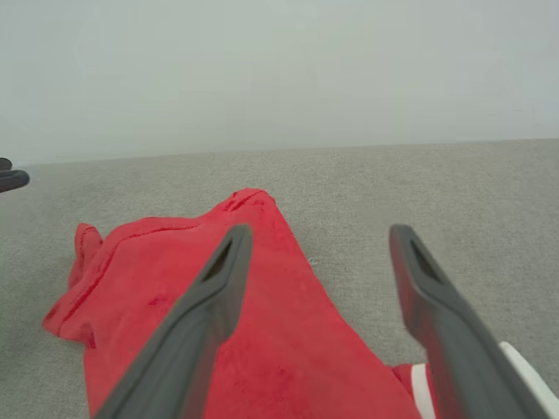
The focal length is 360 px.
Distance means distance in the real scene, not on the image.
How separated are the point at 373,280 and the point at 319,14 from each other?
418mm

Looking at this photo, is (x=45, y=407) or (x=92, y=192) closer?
(x=45, y=407)

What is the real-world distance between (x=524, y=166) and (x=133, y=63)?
23.77 inches

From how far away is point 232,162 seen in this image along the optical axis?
46.0 centimetres

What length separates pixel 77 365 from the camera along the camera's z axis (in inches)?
9.91

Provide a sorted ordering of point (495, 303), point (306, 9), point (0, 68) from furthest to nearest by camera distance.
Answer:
point (0, 68) → point (306, 9) → point (495, 303)

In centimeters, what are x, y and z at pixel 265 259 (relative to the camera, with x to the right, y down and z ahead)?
(-0.9, 3.2, 23.0)

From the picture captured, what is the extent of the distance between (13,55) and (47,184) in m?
0.328

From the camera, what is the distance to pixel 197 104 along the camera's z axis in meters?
0.636

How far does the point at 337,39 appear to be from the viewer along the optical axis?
522 millimetres

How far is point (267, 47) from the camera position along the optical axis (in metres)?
0.552

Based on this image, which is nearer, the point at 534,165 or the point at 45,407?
the point at 45,407

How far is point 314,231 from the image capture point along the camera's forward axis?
312 mm

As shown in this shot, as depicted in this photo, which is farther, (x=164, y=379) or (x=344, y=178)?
(x=344, y=178)

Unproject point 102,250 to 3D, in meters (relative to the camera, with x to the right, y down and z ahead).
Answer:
(-0.119, 0.028, 0.250)

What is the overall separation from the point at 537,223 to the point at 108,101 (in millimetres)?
690

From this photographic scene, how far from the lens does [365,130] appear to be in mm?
598

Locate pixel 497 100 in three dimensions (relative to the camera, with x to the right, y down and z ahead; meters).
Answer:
(0.342, -0.172, 0.522)

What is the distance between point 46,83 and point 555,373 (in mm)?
829

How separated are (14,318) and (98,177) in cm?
22.7

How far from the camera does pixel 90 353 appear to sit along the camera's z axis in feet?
0.773

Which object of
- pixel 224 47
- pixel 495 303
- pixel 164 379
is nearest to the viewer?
pixel 164 379

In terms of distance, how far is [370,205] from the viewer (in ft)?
1.085
